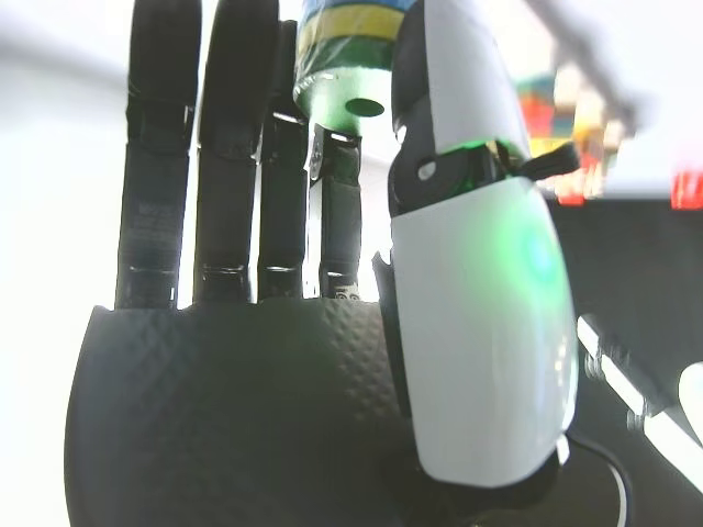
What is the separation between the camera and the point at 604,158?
0.267m
